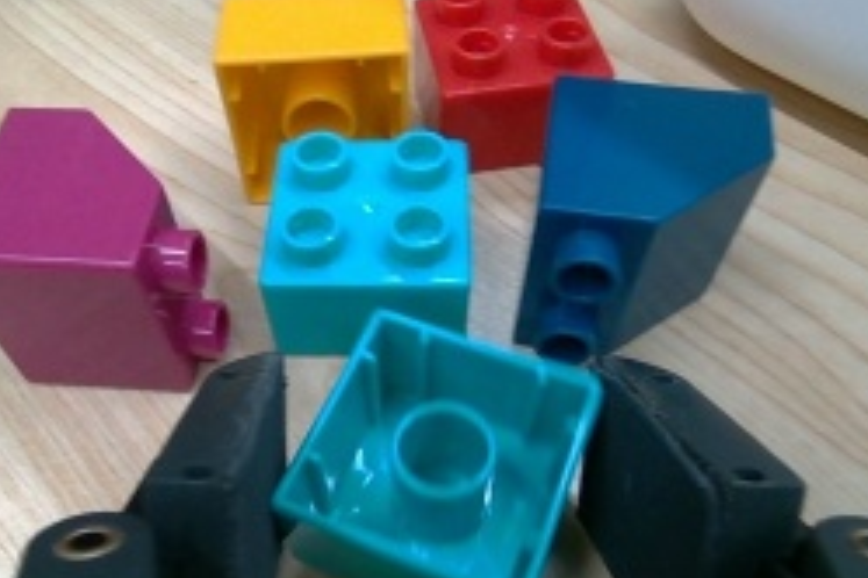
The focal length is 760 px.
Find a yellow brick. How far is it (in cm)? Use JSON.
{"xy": [311, 53], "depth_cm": 12.1}
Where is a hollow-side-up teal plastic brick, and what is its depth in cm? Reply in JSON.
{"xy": [430, 384], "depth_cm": 8.8}
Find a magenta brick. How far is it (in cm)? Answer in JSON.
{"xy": [71, 262], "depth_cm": 10.0}
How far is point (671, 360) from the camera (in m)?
0.123
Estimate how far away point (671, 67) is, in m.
0.162
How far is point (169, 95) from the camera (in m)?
0.167
